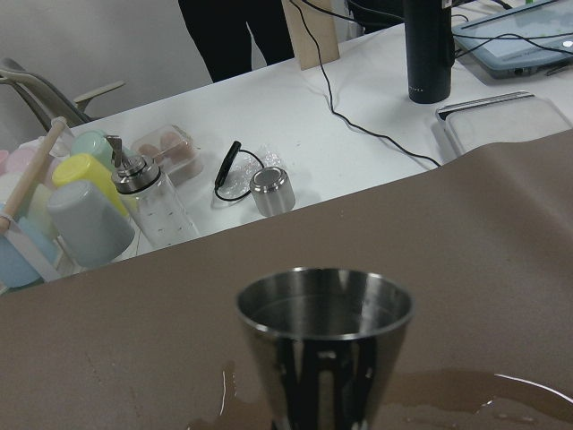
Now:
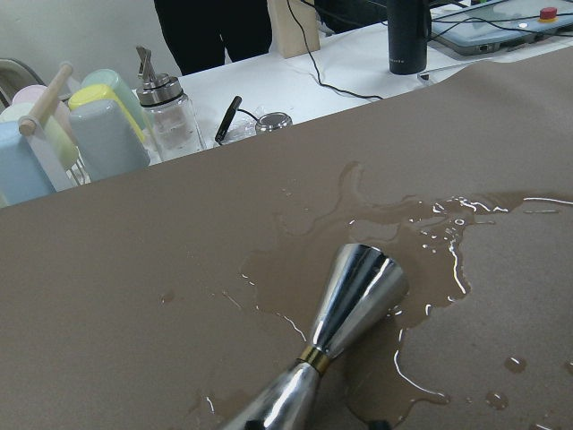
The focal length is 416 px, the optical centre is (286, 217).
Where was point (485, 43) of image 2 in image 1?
[520, 66]
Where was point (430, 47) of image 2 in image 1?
[457, 63]
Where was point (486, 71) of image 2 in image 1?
[495, 159]
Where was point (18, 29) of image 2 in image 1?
[48, 18]
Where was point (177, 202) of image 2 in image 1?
[139, 325]
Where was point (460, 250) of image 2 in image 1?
out of view
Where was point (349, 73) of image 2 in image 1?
[365, 97]
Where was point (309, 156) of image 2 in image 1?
[280, 272]
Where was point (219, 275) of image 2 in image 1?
out of view
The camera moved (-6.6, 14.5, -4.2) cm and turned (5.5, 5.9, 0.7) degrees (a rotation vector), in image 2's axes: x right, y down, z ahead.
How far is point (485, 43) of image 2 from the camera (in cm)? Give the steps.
Same point in image 1: (520, 66)
Lens distortion: small
Corrected for the turn = (520, 66) rotated by (-5.5, -5.9, -0.7) degrees = (459, 114)
Parallax in y = 114 - 43 = 71 px
Pixels from centre = 114 - 217 = -103 px
Depth = (focal length · move down - pixels from centre · move ahead) / parallax = (416 · 14.5 - (-103) · (-4.2)) / 71 = (6032 - 432.6) / 71 = 5599.4 / 71 = 78.9 cm
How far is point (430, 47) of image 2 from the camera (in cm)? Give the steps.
Same point in image 1: (457, 63)
Lens distortion: small
Corrected for the turn = (457, 63) rotated by (-5.5, -5.9, -0.7) degrees = (403, 110)
Parallax in y = 110 - 47 = 63 px
Pixels from centre = 110 - 217 = -107 px
Depth = (focal length · move down - pixels from centre · move ahead) / parallax = (416 · 14.5 - (-107) · (-4.2)) / 63 = (6032 - 449.4) / 63 = 5582.6 / 63 = 88.6 cm
